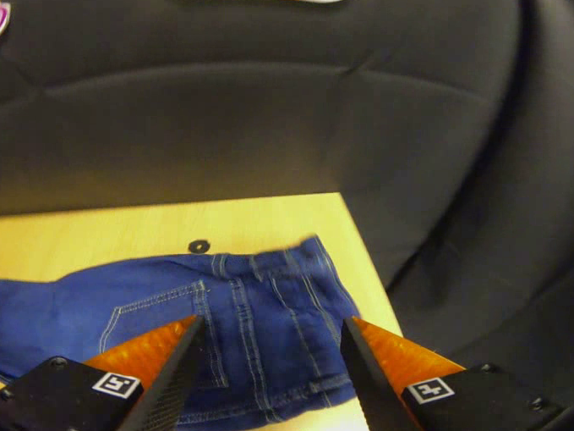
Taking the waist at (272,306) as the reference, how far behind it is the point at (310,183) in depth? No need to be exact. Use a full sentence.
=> Measured from the camera, the point at (310,183) sits behind the waist at (272,306) by 6 inches.
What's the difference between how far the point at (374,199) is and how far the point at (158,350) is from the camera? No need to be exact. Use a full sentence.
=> The offset in depth of the point at (374,199) relative to the point at (158,350) is 12 inches.
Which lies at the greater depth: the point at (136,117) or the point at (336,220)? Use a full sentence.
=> Of the point at (136,117) and the point at (336,220), the one sitting further away is the point at (336,220).
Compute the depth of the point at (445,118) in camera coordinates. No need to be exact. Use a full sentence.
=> The z-distance from the camera to the point at (445,118) is 11 inches.
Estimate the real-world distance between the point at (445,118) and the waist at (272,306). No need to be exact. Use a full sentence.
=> In the real scene, the point at (445,118) and the waist at (272,306) are separated by 12 inches, point to point.
